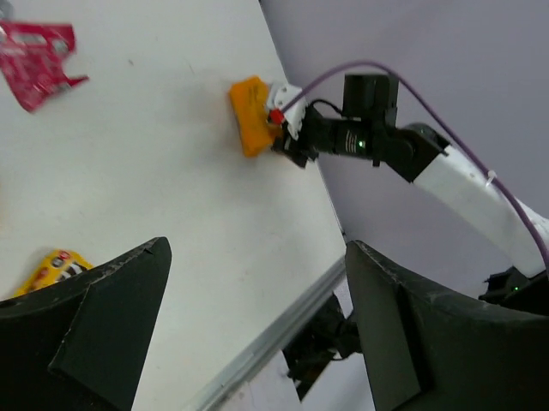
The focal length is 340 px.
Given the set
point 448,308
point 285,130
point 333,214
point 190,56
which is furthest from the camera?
point 333,214

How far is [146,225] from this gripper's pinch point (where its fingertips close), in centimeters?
35.6

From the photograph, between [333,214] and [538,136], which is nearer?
[538,136]

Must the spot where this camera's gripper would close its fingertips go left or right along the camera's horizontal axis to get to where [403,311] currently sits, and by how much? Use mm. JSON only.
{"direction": "right", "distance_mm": 39}

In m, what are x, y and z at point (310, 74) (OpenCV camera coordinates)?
(0.101, -0.325, 0.808)

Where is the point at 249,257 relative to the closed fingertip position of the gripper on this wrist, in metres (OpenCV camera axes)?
(-0.028, 0.069, 0.446)

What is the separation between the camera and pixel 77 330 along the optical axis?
0.081 metres

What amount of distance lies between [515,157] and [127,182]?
0.680 meters

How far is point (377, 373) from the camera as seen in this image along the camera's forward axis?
0.343 feet

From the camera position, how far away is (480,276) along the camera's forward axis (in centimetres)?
73.5

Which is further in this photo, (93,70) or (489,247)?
(489,247)

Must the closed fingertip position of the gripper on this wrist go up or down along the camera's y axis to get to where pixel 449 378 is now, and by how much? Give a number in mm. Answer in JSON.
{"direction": "down", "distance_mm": 16}

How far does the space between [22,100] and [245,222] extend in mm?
361

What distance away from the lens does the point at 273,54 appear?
0.766 metres

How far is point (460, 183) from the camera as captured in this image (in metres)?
0.413

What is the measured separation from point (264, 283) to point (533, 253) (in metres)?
0.395

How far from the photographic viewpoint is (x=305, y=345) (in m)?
0.653

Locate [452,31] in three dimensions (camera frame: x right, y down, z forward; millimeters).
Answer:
(343, -330, 619)

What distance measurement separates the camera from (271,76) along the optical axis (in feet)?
2.439

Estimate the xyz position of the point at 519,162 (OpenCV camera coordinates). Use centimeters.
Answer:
(47.2, -8.7, 62.4)

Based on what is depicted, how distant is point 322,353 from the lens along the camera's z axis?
0.668 m

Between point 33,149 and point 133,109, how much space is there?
14.8 centimetres

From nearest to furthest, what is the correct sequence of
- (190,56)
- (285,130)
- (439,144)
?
(439,144), (285,130), (190,56)

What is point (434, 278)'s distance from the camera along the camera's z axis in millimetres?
800

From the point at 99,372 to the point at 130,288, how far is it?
0.087ft

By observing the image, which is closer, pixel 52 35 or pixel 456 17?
pixel 52 35

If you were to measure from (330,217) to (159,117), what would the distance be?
0.463 metres
